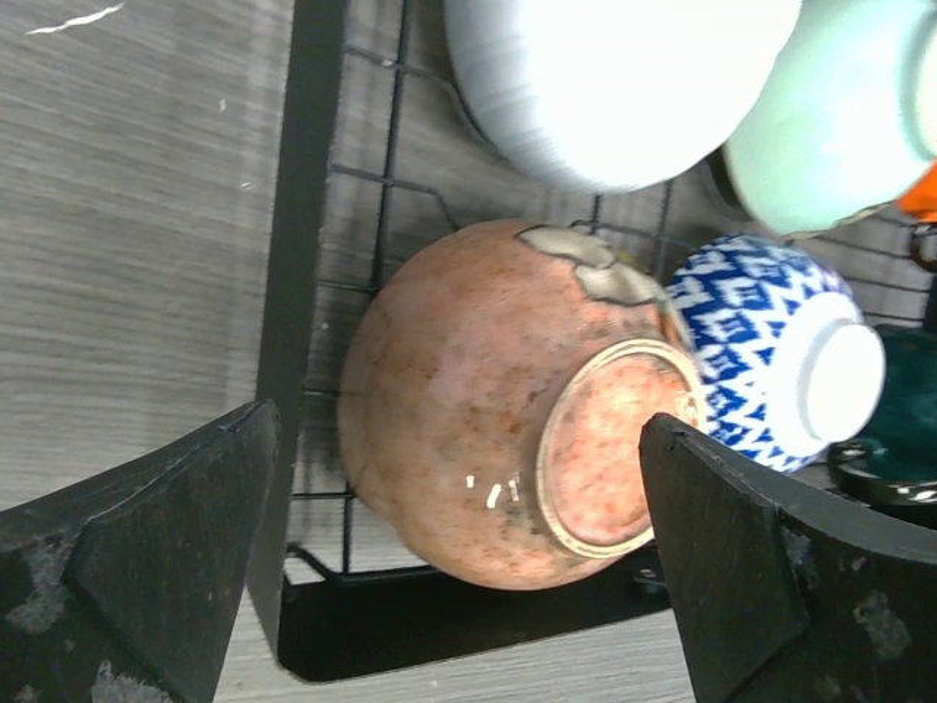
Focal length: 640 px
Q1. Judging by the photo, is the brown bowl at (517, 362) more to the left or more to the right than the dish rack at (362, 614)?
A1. right

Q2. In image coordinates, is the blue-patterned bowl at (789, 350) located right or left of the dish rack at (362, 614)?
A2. right

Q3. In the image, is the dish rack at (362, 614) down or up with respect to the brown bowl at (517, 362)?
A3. down

